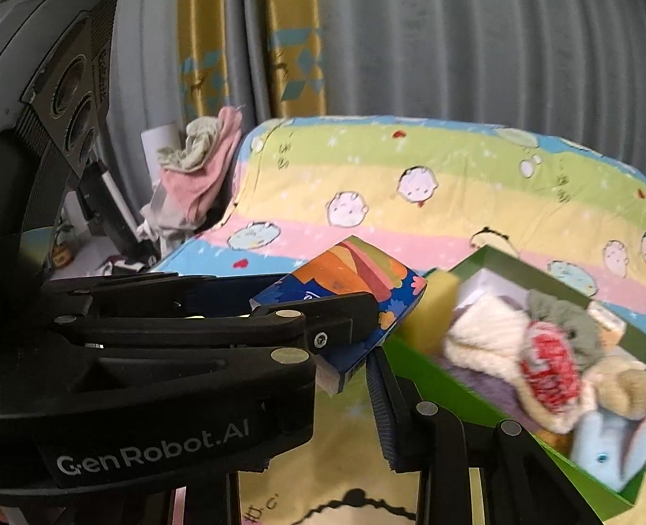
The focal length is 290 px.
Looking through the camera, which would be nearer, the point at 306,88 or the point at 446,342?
the point at 446,342

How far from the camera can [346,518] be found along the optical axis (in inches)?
5.76

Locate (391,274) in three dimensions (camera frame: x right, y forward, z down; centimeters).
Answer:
(3.3, 13.8, 0.6)

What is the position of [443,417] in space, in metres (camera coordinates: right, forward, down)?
(0.034, 0.068, 0.044)

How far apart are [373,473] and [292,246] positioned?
0.379 meters

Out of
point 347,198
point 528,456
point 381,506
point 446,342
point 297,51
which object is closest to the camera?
point 528,456

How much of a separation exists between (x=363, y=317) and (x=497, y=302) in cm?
15.7

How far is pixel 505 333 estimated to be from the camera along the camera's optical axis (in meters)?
0.180

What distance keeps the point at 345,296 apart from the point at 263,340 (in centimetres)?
4.2

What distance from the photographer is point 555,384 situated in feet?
0.447

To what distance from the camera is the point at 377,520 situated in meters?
0.143

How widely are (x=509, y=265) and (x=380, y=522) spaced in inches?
11.94

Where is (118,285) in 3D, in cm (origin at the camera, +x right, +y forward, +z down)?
(-8.1, 9.3, 0.8)

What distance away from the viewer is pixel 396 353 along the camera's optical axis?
8.35 inches

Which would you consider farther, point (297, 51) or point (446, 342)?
point (297, 51)

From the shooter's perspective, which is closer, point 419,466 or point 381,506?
point 419,466

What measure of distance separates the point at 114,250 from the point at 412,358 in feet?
6.308

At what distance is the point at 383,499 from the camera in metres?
0.157

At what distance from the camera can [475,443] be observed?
0.199ft

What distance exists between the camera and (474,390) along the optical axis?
0.596 feet

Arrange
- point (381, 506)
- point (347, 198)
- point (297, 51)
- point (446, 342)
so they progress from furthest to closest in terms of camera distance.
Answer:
point (297, 51) → point (347, 198) → point (446, 342) → point (381, 506)

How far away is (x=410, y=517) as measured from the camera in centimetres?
14.0

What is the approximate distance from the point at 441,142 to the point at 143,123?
4.269ft
